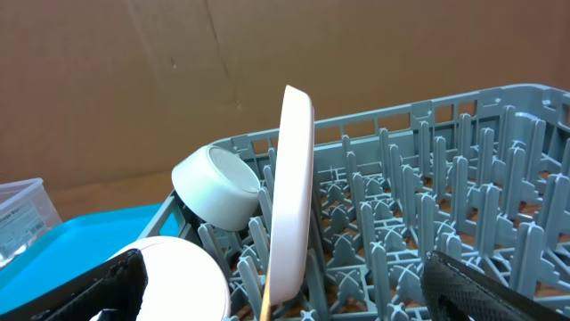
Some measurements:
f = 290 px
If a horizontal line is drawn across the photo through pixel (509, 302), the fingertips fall above it.
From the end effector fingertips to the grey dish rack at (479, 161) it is 36.4 centimetres.
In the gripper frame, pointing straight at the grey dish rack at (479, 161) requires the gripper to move down.
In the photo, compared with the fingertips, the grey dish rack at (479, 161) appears higher.
